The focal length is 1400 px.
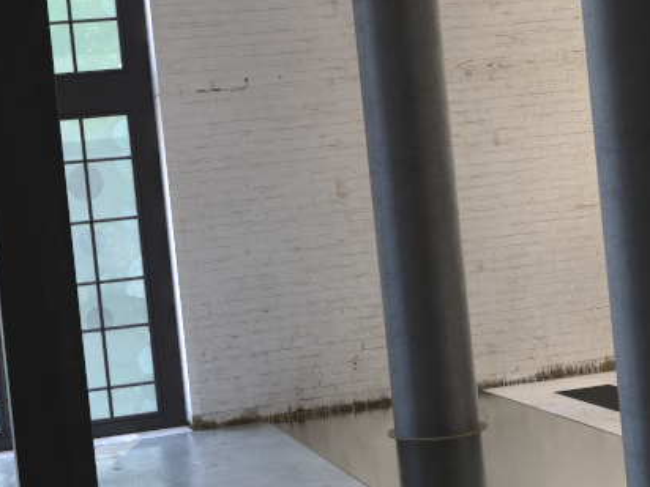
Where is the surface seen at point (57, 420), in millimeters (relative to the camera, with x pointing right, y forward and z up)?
(-548, 2851, -362)

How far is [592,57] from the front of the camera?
5.58 meters

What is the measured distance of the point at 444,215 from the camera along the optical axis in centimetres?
844

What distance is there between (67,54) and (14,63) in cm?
687

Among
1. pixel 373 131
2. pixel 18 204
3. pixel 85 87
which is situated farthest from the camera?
pixel 85 87

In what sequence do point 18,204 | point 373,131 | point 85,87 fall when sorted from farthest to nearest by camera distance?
point 85,87 > point 373,131 > point 18,204

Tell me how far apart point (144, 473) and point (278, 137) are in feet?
8.56

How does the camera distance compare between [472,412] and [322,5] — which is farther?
[322,5]

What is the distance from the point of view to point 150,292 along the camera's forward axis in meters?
9.65

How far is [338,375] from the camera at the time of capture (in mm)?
9753

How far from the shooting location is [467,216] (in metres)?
9.98

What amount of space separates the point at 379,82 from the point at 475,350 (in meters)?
2.48

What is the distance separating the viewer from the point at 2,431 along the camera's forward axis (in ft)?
31.0

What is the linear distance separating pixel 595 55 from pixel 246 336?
454cm

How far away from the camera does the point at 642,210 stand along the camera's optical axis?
545 cm

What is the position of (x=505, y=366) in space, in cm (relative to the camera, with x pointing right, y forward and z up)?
(129, 1008, -88)

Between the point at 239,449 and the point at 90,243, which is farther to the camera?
the point at 90,243

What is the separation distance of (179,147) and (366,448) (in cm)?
248

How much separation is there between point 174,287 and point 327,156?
1394mm

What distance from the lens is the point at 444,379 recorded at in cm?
845

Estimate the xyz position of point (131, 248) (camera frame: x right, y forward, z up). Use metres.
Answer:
(-1.34, 9.67, -0.03)

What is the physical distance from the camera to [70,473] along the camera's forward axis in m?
2.86
